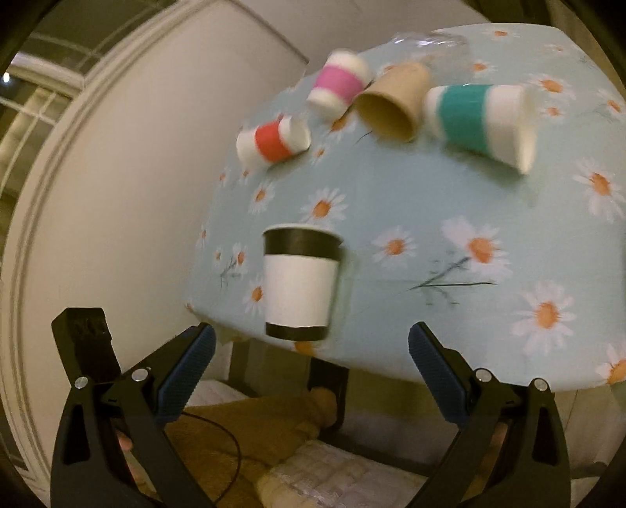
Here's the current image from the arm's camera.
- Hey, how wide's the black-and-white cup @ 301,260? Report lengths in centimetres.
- Around 5.9 centimetres.
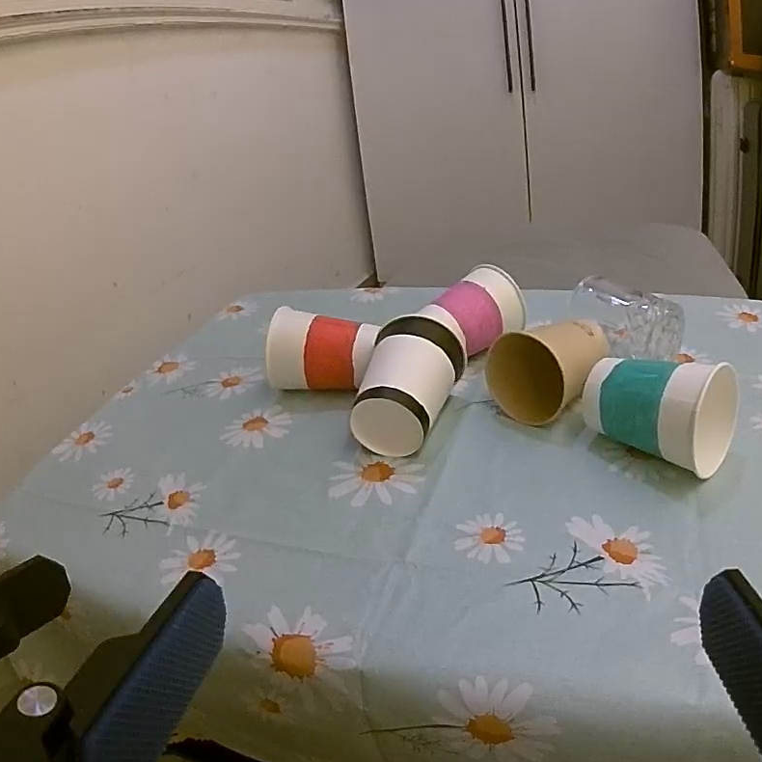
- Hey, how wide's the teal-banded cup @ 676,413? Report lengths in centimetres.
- Around 5.8 centimetres.
